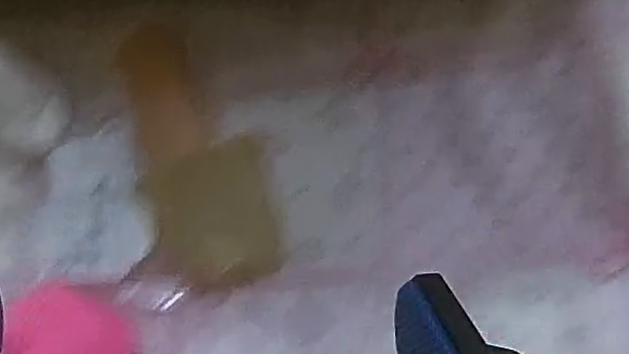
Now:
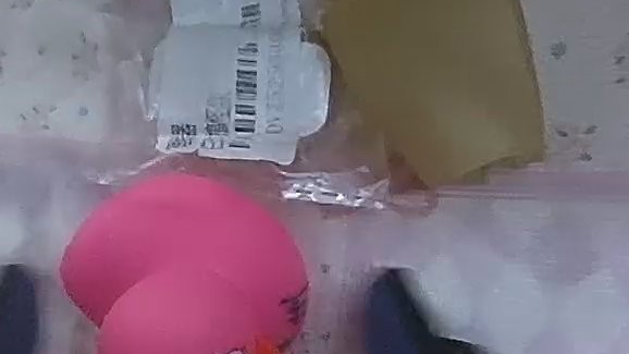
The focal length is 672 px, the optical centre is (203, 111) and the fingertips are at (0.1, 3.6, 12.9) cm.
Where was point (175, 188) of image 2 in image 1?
[47, 296]
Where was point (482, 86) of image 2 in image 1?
[231, 223]
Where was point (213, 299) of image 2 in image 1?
out of view
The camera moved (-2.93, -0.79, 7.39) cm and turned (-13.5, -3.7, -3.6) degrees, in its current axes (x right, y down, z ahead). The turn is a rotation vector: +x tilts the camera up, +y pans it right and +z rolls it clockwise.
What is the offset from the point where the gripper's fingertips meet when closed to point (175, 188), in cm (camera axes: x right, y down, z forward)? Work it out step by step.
Same point in image 1: (47, 296)
Lens distortion: too large to triangulate
Depth by eye ≈ 12.3 cm
Right of the camera = (x − centre x) × depth ÷ focal length = (175 − 203) × 12.3 ÷ 672 = -0.5 cm
Down from the camera = (y − centre y) × depth ÷ focal length = (188 − 111) × 12.3 ÷ 672 = 1.4 cm
Offset = (right, down, depth) − fingertips = (-0.5, 1.4, 12.3) − (0.1, 3.6, 12.9) = (-0.6, -2.2, -0.6) cm
Between the fingers? no
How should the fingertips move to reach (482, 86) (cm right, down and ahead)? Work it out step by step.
Same point in image 1: (231, 223)
Lens distortion: too large to triangulate
Depth by eye ≈ 11.6 cm
Right of the camera ≈ 5.1 cm
Down from the camera ≈ -0.5 cm
Offset = (right, down, depth) − fingertips = (5.1, -0.5, 11.6) − (0.1, 3.6, 12.9) = (5.0, -4.1, -1.3) cm
Between the fingers? no
